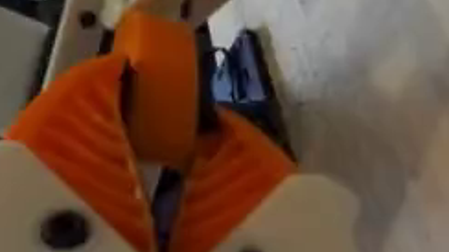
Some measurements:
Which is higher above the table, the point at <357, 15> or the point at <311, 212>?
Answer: the point at <311, 212>
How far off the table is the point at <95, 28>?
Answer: approx. 180 millimeters
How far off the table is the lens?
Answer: approx. 242 millimeters
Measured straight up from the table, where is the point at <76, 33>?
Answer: approx. 187 millimeters
